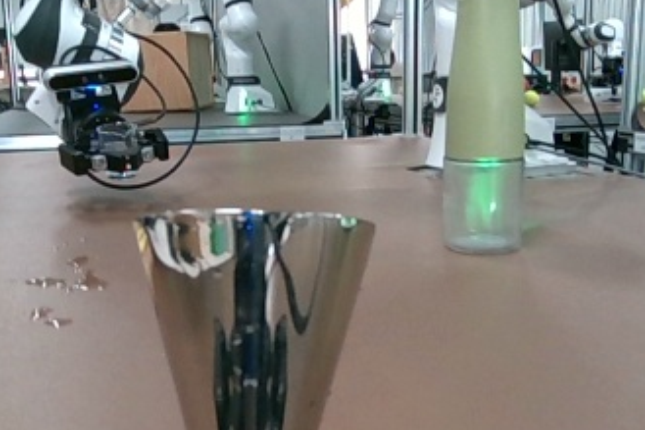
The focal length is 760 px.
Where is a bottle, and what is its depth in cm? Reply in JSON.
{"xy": [483, 163], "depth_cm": 66.3}
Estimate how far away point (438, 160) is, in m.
1.173
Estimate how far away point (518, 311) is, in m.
0.520
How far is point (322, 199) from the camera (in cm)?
100.1
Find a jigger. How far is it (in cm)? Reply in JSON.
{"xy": [251, 287], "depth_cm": 11.5}
